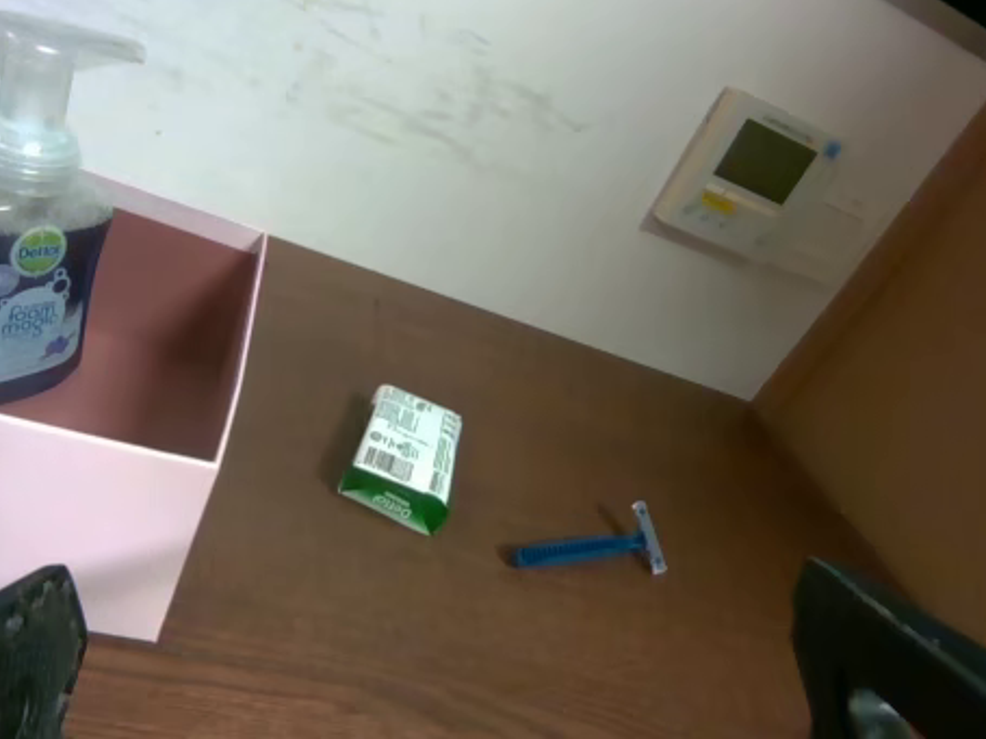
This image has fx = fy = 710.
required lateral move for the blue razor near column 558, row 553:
Right
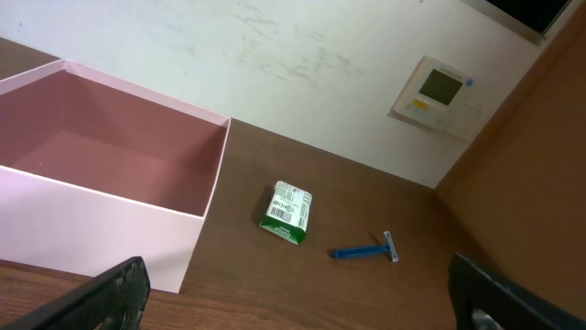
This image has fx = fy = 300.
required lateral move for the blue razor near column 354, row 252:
Right
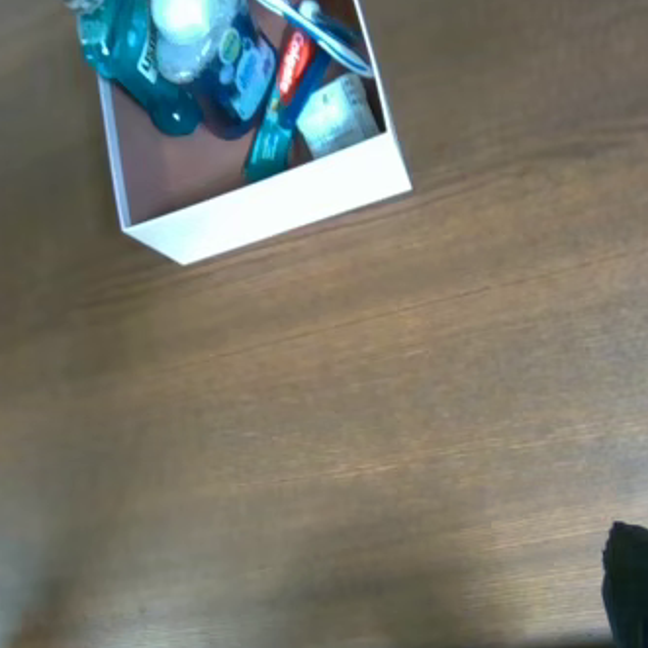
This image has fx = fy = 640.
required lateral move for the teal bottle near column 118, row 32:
Left
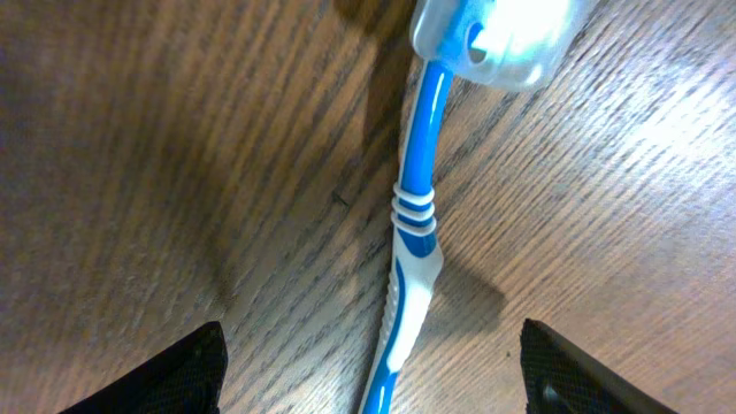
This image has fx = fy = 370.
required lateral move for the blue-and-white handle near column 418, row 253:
Right
